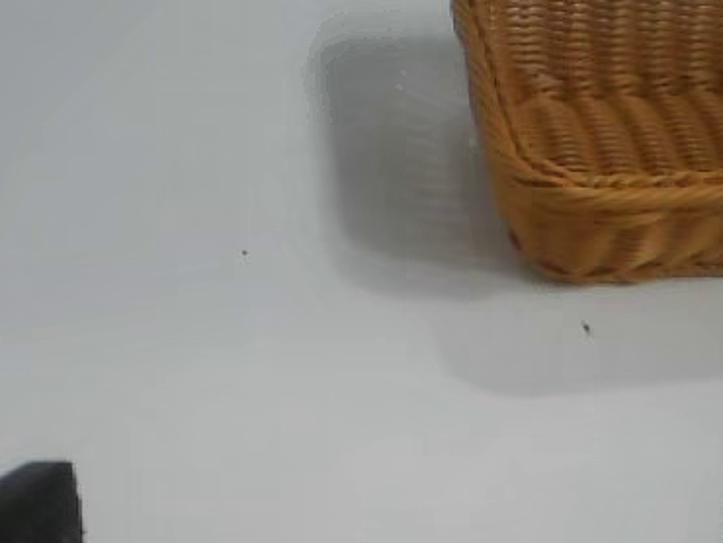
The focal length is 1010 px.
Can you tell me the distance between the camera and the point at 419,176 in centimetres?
52.7

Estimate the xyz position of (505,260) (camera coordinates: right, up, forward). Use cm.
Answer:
(6.9, 0.5, 48.6)

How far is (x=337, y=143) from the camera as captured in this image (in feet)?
1.787

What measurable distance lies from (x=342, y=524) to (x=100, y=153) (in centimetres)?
24.5

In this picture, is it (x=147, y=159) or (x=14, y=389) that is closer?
(x=14, y=389)

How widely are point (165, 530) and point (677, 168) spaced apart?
0.307 metres

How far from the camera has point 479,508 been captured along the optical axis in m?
0.398

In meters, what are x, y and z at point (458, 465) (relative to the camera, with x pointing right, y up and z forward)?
(0.040, -0.080, 0.412)

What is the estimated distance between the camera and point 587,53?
549mm

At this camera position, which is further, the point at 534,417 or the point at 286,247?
the point at 286,247

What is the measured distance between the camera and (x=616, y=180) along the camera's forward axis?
1.292ft

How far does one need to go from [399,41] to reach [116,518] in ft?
1.095

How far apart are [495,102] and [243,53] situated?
21.3 centimetres

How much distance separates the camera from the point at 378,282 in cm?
47.7

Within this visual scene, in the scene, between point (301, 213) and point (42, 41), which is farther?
point (42, 41)

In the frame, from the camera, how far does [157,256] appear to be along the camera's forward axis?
1.588 ft

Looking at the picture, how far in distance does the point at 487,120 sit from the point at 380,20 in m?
0.214

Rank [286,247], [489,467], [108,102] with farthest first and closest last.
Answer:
[108,102] > [286,247] > [489,467]

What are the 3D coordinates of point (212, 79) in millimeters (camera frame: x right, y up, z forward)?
(-83, 107, 576)

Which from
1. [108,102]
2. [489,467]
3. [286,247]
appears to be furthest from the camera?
[108,102]

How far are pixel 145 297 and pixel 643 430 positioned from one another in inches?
9.04

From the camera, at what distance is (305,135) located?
547 millimetres

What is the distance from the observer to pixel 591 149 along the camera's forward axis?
52.5cm
